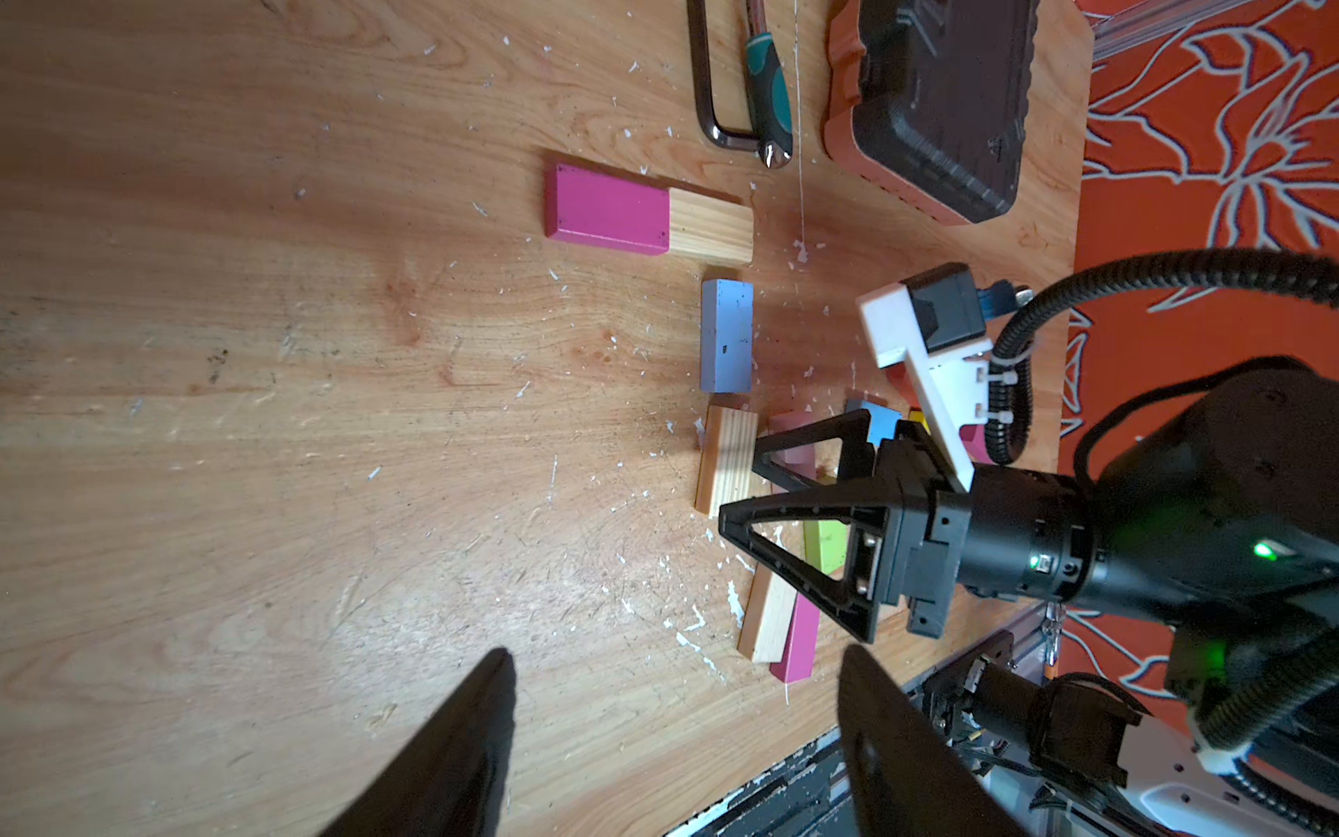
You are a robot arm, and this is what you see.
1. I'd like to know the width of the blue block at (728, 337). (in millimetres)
31 mm
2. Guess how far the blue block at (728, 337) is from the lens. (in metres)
0.27 m
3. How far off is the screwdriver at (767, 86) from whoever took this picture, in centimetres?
27 cm
